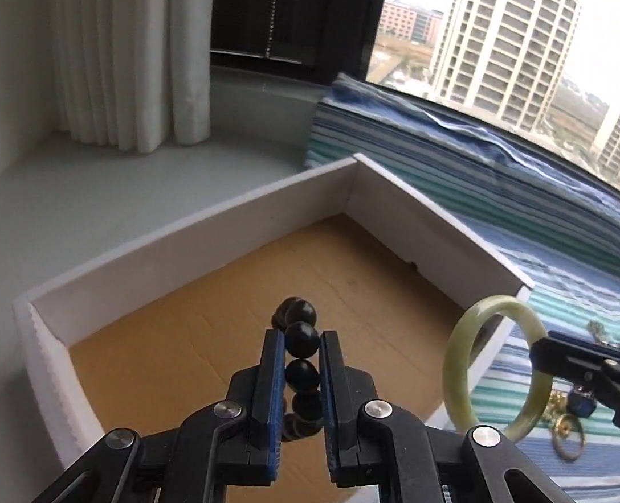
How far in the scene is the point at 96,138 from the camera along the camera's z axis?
60.7cm

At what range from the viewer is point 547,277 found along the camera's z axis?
541mm

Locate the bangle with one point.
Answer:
(464, 358)

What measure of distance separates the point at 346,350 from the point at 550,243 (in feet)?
1.753

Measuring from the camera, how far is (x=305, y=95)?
0.631 metres

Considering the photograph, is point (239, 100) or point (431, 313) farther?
point (239, 100)

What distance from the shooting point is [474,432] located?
2.59 inches

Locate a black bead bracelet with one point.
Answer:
(301, 336)

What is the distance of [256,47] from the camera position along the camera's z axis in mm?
694

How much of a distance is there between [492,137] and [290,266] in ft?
1.537

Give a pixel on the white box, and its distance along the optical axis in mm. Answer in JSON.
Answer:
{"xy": [198, 230], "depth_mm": 370}

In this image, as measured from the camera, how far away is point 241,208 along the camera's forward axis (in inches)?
15.57

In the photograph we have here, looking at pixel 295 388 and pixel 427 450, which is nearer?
pixel 427 450

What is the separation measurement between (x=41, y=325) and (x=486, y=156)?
71.7 cm

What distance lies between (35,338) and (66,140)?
1.959 ft

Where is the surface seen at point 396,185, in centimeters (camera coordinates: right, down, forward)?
(11.8, -9.0, 46.6)

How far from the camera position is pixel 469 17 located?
557 mm

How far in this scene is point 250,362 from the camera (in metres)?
0.356

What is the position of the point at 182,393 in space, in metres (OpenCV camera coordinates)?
(-0.128, 0.143, 0.316)

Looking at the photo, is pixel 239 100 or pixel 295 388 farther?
pixel 239 100
